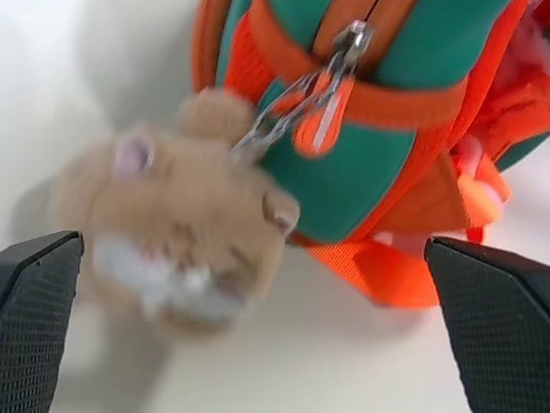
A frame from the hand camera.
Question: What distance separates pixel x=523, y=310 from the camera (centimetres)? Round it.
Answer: Approximately 8 cm.

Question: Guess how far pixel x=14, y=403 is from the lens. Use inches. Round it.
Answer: The depth is 3 in.

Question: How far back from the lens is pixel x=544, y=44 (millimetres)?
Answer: Around 182 mm.

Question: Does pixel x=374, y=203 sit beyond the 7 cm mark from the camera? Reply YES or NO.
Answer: YES

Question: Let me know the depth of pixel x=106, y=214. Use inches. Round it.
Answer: 5 in.

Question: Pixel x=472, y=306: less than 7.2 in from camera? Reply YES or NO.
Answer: YES

